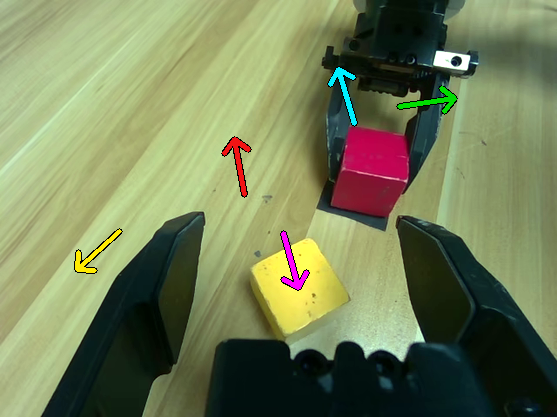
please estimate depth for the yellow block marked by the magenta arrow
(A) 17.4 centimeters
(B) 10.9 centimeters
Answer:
(A)
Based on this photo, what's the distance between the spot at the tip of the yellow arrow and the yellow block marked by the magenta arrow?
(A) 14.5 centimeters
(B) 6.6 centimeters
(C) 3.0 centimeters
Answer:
(A)
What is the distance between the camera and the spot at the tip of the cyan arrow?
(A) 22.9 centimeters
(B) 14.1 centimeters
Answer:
(A)
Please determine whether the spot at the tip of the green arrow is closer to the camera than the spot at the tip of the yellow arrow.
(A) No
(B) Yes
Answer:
(A)
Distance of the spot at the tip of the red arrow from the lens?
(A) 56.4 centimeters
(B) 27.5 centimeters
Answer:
(B)
